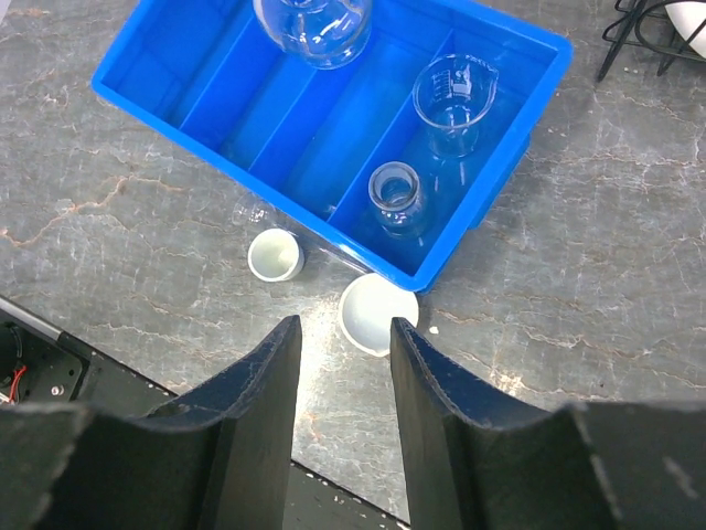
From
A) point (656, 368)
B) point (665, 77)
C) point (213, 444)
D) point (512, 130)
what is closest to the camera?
point (213, 444)

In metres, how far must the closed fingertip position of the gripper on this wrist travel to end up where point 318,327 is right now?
0.24

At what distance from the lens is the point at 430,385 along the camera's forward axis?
0.284ft

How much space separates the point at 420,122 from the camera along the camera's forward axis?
1.240 ft

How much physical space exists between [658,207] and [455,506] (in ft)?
1.17

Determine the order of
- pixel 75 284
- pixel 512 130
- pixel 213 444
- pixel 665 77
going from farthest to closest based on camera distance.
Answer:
pixel 75 284 → pixel 665 77 → pixel 512 130 → pixel 213 444

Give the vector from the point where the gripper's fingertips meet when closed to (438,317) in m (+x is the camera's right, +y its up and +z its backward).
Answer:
(0.075, -0.022, -0.210)

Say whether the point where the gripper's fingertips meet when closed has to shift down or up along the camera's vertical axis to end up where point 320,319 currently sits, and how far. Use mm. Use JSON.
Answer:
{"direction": "down", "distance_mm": 27}

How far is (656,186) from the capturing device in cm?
33.4

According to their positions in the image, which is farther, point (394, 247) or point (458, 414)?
point (394, 247)

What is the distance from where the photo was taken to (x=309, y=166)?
0.40 meters

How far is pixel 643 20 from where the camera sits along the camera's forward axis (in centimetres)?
35.4

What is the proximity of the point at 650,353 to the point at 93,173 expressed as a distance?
554mm

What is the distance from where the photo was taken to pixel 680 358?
0.31 m

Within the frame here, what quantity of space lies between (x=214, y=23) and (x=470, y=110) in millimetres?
284

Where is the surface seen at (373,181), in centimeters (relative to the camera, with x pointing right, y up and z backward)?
(1.6, 5.9, -30.1)

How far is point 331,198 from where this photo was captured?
15.39 inches

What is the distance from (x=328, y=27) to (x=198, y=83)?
0.749 ft

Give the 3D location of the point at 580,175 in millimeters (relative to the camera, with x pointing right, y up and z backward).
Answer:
(187, 74, -348)

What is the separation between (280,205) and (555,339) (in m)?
0.23

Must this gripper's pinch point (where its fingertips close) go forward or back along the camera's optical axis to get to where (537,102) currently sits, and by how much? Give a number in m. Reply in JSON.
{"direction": "forward", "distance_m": 0.134}

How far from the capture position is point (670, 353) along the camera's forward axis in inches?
12.40

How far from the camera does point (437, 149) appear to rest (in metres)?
0.36

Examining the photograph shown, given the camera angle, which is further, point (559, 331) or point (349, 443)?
point (349, 443)

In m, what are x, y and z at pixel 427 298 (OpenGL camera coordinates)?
(0.065, -0.027, -0.363)

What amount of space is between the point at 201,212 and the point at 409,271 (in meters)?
0.22
